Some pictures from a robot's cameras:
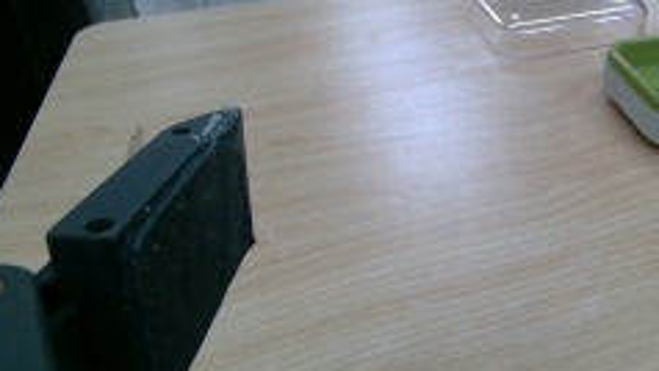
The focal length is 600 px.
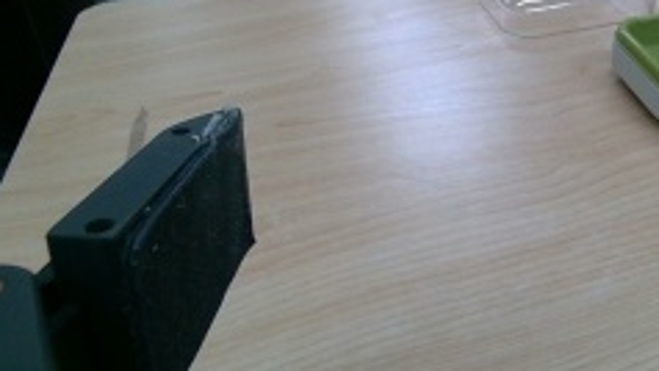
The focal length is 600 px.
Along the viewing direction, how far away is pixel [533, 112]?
The camera is 36.3 cm from pixel [533, 112].

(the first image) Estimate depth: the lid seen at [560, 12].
Roughly 44.9 cm.

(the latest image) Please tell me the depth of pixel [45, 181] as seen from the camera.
Maybe 38.0 cm.

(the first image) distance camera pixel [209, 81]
Maybe 47.4 cm.

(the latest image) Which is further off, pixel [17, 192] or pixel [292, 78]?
It would be pixel [292, 78].

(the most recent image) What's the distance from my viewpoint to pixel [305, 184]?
It's 34.5 cm away.

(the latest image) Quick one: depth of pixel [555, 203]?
30.2 cm from the camera.

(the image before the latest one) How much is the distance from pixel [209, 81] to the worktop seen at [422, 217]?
The distance is about 22.8 cm.

